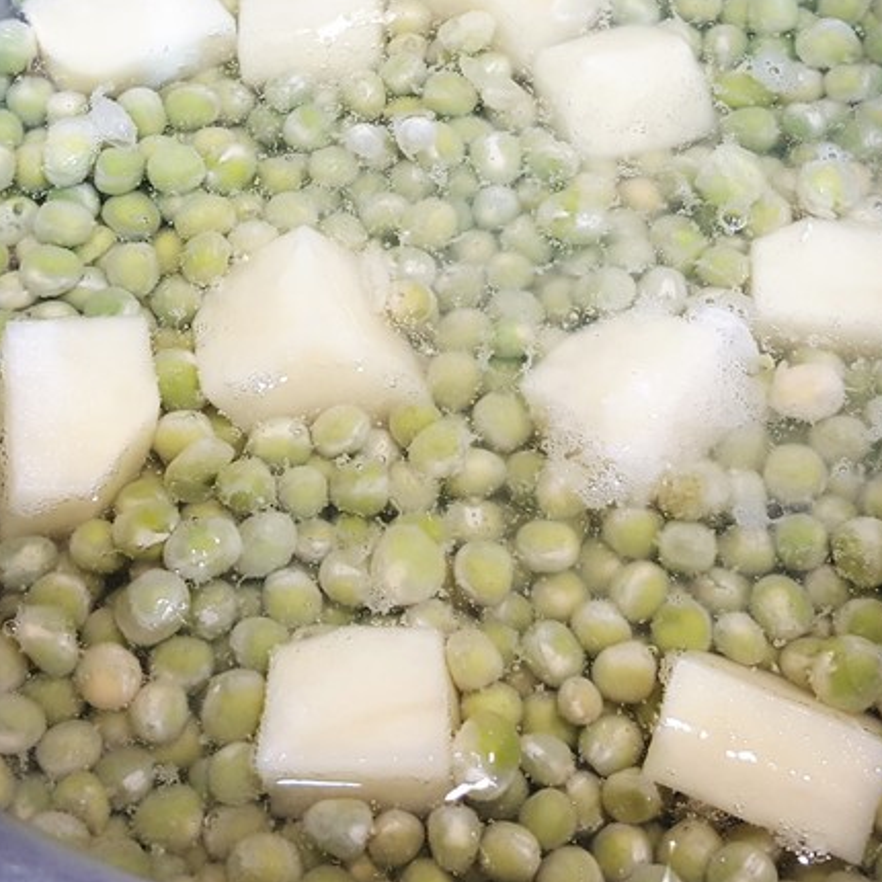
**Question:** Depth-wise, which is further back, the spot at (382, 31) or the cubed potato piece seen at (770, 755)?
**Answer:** spot at (382, 31)

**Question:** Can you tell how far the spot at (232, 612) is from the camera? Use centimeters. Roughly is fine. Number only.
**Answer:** 29

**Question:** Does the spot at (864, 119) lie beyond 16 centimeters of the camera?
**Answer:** Yes.

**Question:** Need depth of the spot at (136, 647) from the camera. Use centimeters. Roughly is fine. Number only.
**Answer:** 29

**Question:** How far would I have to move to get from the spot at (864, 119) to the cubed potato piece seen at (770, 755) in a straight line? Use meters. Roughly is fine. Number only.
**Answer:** 0.10

